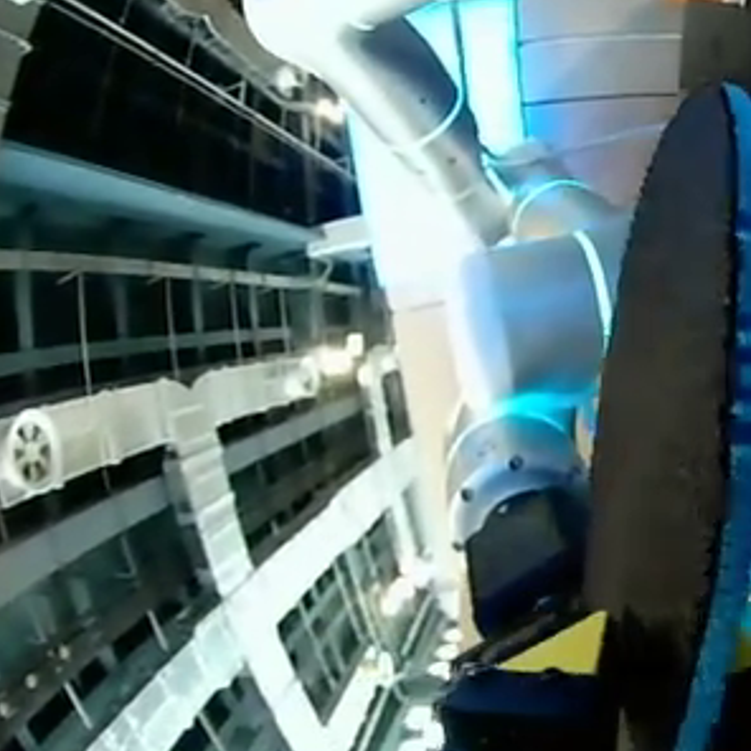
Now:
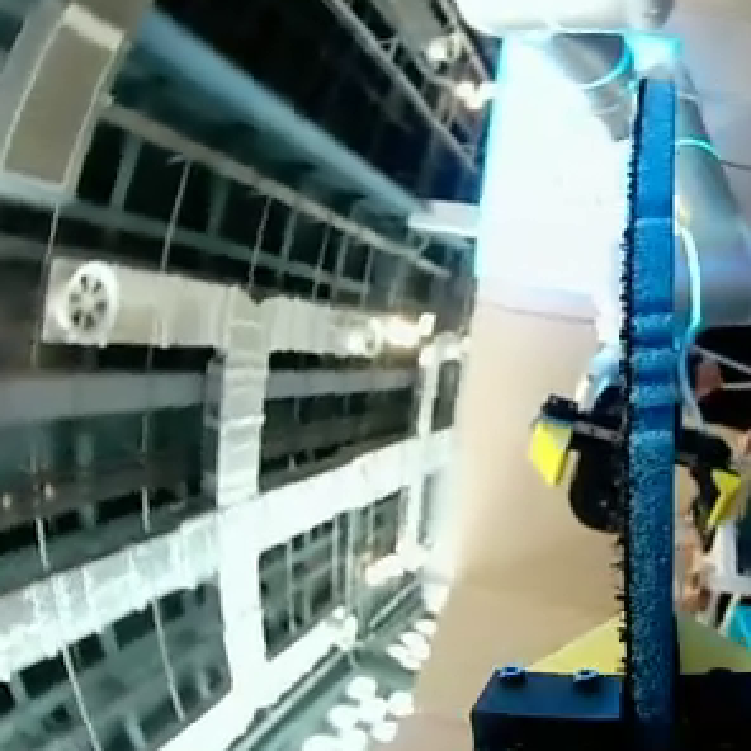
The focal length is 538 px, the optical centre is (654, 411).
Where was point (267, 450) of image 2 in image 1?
[247, 524]
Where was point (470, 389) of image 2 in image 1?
[414, 394]
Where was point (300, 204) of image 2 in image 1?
[198, 273]
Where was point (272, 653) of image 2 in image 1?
[325, 717]
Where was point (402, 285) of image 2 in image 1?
[320, 315]
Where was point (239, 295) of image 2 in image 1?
[170, 385]
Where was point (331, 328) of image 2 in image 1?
[266, 382]
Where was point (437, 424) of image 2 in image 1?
[397, 438]
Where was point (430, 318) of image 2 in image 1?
[356, 338]
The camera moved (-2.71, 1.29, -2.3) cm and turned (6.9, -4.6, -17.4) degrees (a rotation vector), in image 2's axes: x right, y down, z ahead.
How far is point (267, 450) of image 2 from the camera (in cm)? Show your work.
Match in image 1: (247, 524)
Lens distortion: too large to triangulate
Estimated depth ≈ 439.5 cm
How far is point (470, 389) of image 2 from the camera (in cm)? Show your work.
Match in image 1: (414, 394)
Lens distortion: too large to triangulate
Estimated depth ≈ 245.9 cm
